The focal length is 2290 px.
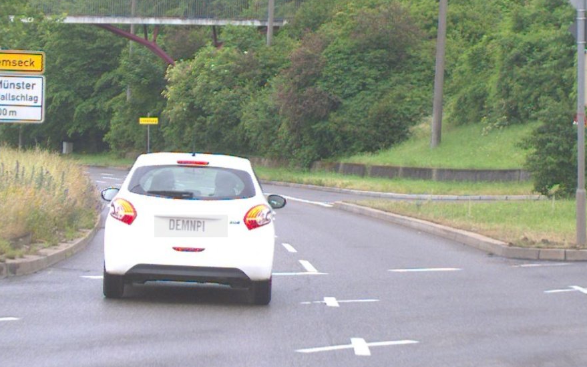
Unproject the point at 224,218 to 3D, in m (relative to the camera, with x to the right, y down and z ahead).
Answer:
(-0.65, 0.33, 21.51)

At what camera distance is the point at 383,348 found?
18302 mm

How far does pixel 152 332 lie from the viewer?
62.2ft

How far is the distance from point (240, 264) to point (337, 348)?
3383 mm

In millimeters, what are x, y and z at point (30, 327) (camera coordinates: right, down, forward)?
(-2194, 1186, 19010)

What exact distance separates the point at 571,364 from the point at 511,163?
57.1m

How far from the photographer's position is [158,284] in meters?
22.0

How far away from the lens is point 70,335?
737 inches

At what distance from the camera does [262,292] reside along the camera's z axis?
866 inches

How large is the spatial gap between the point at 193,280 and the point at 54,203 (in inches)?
399

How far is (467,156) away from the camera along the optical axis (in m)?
79.9

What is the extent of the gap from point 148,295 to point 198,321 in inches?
100

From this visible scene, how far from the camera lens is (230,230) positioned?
21.5 metres

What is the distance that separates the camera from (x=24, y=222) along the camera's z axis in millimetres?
28098

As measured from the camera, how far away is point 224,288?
22155 millimetres

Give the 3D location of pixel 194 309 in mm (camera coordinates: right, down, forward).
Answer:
(-935, 1174, 21578)

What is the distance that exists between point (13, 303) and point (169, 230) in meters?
1.63
